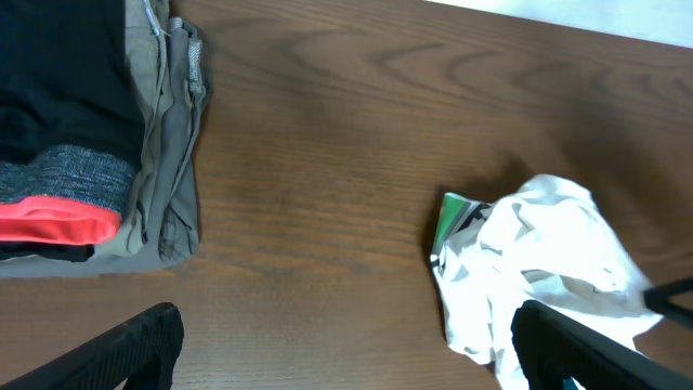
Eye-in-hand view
**Question:** Would the fingertips stop short of being level with the red strip if the gripper moved 6 cm the way it points?
[1] No
[2] Yes
**Answer:** [2] Yes

**Question:** Looking at the picture, are the fingertips to the right or to the left of the red strip?
[1] right
[2] left
**Answer:** [1] right

**Question:** For lining up with the grey garment at (171, 231), which lateral direction is correct for the gripper?
[1] left
[2] right
**Answer:** [1] left

**Question:** Direction check: does moving the red strip to the cloth at (527, 247) mean going left or right in the image?
[1] left
[2] right
**Answer:** [2] right

